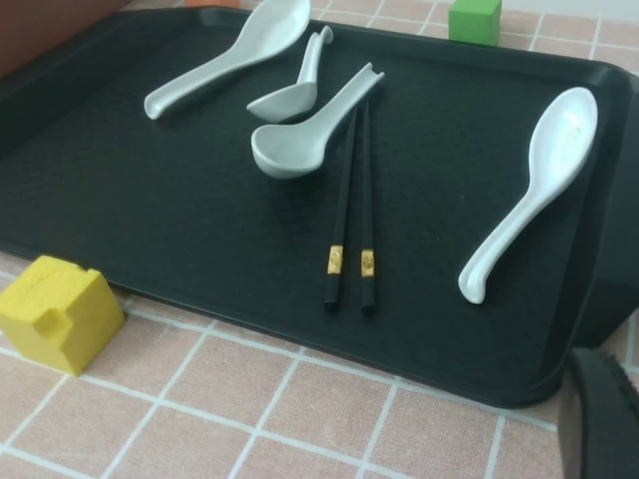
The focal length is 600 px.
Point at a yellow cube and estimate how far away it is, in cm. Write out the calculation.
Position in the image: (58, 319)
Edge pixels: (20, 354), (100, 273)
Size in the image = √((100 - 20)² + (354 - 273)²) = 114 px
Actual size ≈ 5.4 cm
Depth = focal length × actual size / size in the image = 600 × 5.4 / 114 = 28.4 cm
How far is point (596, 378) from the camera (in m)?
0.101
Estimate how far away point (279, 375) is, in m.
0.272
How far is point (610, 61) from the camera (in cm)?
46.5
